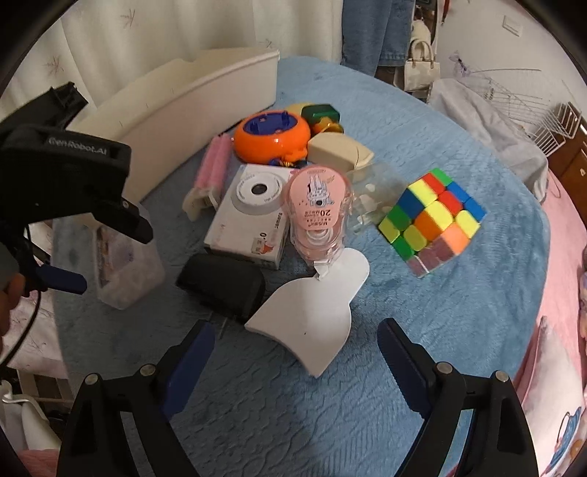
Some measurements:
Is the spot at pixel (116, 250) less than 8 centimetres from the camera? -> No.
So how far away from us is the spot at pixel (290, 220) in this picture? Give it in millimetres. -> About 154 millimetres from the camera.
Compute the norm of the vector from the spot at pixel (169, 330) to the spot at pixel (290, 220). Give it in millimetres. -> They're about 120 millimetres apart.
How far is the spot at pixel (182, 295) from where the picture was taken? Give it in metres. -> Approximately 0.153 metres.
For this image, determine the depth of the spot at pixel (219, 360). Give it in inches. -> I'd say 5.3 inches.
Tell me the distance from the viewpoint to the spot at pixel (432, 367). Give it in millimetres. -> That's 67 millimetres.
